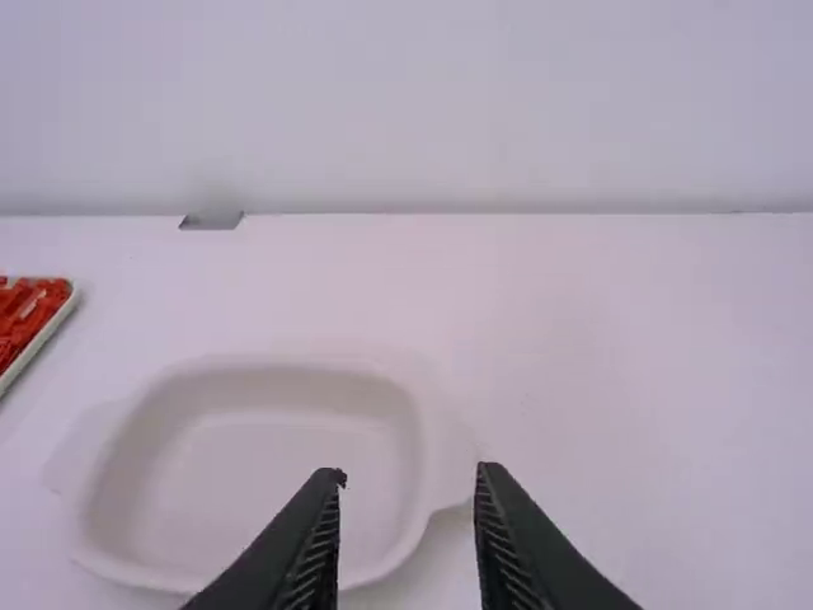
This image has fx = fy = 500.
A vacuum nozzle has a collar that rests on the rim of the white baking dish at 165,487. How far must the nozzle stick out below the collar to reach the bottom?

39 millimetres.

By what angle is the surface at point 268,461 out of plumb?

89°.

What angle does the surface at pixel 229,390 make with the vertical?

19°.

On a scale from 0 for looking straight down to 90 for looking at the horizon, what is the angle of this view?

50°.

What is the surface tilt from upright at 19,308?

87°.

